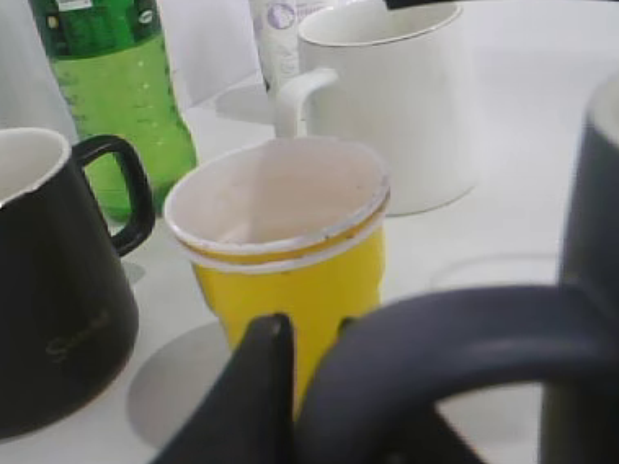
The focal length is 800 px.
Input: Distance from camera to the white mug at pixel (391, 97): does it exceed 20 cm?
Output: Yes
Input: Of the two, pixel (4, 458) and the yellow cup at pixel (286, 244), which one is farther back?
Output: Pixel (4, 458)
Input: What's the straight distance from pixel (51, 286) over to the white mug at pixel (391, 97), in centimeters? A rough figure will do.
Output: 17 cm
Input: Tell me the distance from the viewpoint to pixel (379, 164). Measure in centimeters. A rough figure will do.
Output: 26 cm
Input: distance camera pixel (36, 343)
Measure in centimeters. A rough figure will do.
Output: 29 cm
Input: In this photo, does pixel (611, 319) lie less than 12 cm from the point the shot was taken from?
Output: Yes
